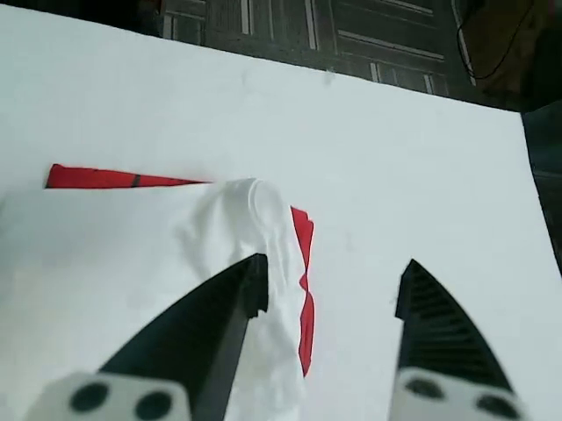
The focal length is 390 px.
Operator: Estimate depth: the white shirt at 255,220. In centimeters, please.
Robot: The white shirt at 255,220 sits about 22.7 centimeters away.
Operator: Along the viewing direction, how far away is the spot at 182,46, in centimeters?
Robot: It's about 30.6 centimeters away.
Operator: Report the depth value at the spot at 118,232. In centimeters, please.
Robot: The camera is 21.7 centimeters from the spot at 118,232.
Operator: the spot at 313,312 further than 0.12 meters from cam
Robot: Yep.
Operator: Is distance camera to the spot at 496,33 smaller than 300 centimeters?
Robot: Yep.
